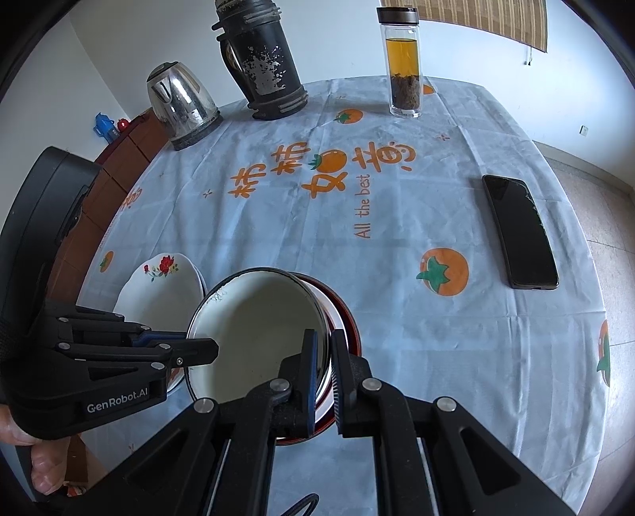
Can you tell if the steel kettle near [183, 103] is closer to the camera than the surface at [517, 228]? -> no
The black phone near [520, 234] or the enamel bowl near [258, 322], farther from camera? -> the black phone
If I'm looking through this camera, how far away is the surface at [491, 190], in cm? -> 24 cm
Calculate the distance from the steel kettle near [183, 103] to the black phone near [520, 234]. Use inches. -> 28 in
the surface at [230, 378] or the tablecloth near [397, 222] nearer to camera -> the surface at [230, 378]
